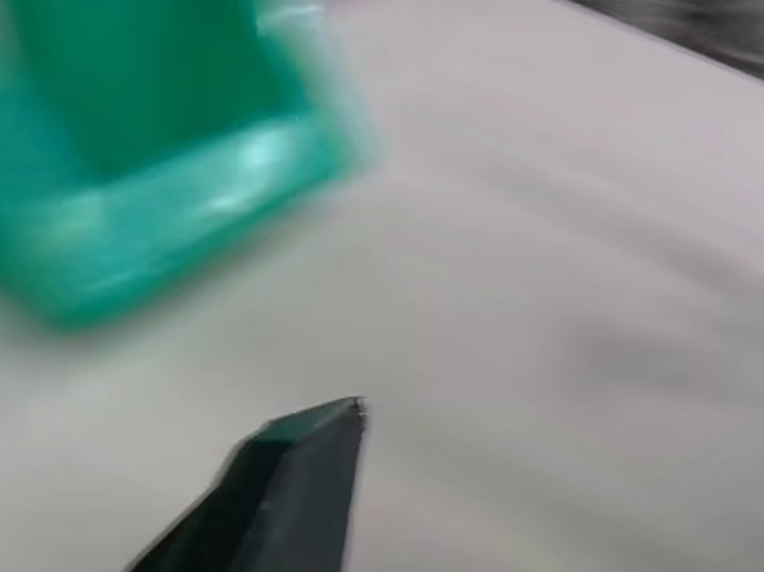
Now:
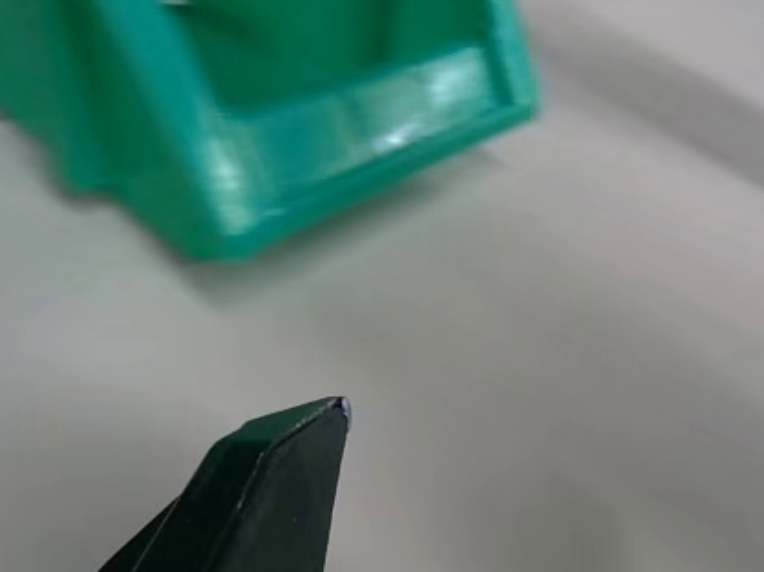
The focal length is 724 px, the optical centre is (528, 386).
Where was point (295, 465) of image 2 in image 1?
on the gripper
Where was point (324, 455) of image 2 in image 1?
on the gripper
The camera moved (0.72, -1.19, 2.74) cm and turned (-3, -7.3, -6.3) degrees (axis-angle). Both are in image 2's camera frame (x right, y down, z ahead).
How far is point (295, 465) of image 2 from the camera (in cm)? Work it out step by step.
Same point in image 1: it moves with the camera, so can't triangulate
Depth ~ 8.1 cm
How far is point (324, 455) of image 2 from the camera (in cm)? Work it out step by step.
Same point in image 1: it moves with the camera, so can't triangulate
Depth ~ 9.3 cm
